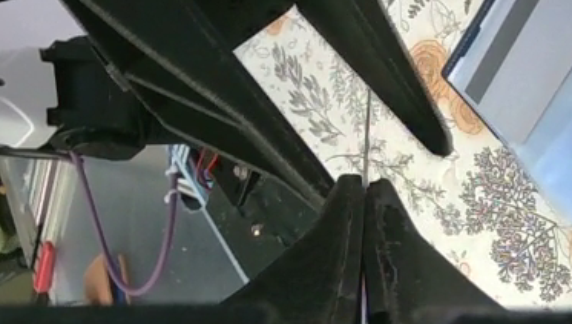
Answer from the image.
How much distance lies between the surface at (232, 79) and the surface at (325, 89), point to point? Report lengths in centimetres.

It comes to 31.5 cm.

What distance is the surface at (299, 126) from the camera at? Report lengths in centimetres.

Estimated at 50.1 cm.

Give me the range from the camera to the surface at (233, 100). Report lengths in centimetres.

The depth is 16.3 cm.

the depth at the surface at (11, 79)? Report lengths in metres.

Somewhere near 0.483 m.

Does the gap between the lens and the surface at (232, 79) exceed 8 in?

No.

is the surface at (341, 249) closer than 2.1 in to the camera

No.

